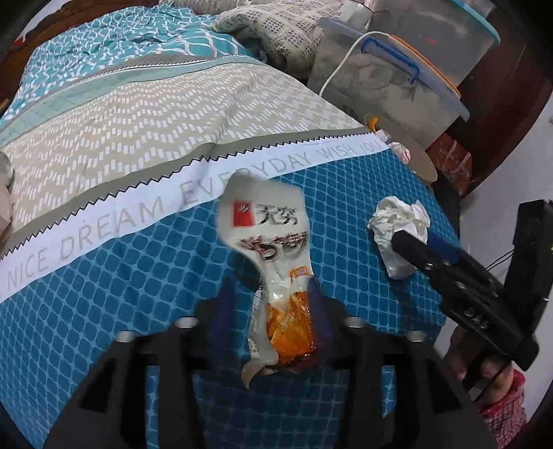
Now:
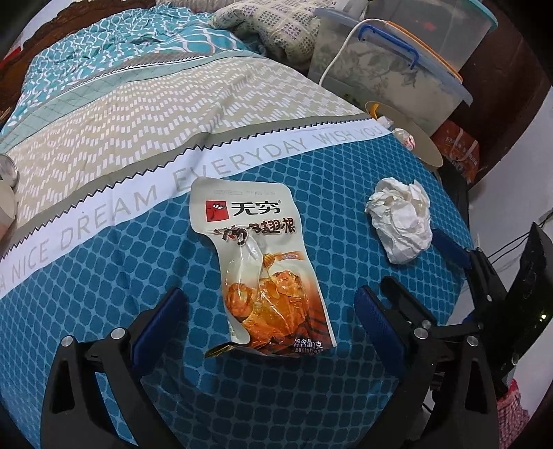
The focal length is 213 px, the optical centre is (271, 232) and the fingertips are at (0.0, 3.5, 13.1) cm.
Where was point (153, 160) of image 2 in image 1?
[157, 169]
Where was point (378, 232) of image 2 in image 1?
[380, 248]
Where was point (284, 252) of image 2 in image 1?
[296, 267]
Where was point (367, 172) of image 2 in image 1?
[368, 188]
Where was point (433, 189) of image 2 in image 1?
[428, 205]
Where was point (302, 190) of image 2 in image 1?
[307, 206]
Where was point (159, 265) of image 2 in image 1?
[170, 281]
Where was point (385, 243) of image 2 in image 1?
[386, 259]
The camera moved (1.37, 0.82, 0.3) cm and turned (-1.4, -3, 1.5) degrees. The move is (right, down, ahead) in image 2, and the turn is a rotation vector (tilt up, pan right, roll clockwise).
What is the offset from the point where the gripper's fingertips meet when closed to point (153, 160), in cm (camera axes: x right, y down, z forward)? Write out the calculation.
Match in image 1: (157, 169)
Lens distortion: too large to triangulate
Depth by eye: about 16.0 cm
Right of the camera: about -10.5 cm
Down from the camera: about -6.4 cm
Offset = (right, down, depth) - fingertips = (-10.5, -6.4, 16.0) - (0.0, 3.5, 13.1) = (-10.5, -9.9, 2.9) cm
Between the fingers? no
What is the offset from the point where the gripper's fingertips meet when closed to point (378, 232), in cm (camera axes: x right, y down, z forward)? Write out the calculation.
Match in image 1: (380, 248)
Lens distortion: small
With the camera's turn undone = (380, 248) rotated by (1.4, 3, -1.5) degrees = (395, 240)
Parallax in x = 395 - 378 = 17 px
Pixels from centre = 395 - 271 = 124 px
Depth = (focal length * move right - pixels from centre * move ahead) / parallax = (213 * 1.37 - 124 * 0.3) / 17 = (291.81 - 37.2) / 17 = 254.61 / 17 = 15.0 cm
Right of the camera: about 8.3 cm
Down from the camera: about 0.0 cm
Offset = (right, down, depth) - fingertips = (8.3, 0.0, 15.0) - (0.0, 3.5, 13.1) = (8.3, -3.5, 1.9) cm
Between the fingers? no
